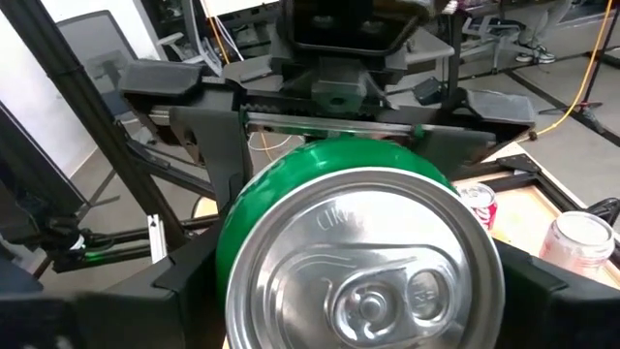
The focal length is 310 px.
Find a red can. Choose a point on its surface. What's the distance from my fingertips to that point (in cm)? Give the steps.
Where the fingertips would meet: at (346, 227), depth ≈ 10.9 cm
Red can: at (477, 193), depth ≈ 46.2 cm
Ahead = object depth - fingertip depth = 46.2 - 10.9 = 35.3 cm
Right of the fingertips ≈ 22.8 cm
Down from the fingertips ≈ 1.0 cm
Distance = √(ahead² + right² + down²) = √(35.3² + 22.8² + 1.0²) = 42.0 cm
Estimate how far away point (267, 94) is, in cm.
14.5
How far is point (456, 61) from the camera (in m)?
2.446
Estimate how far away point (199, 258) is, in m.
0.072
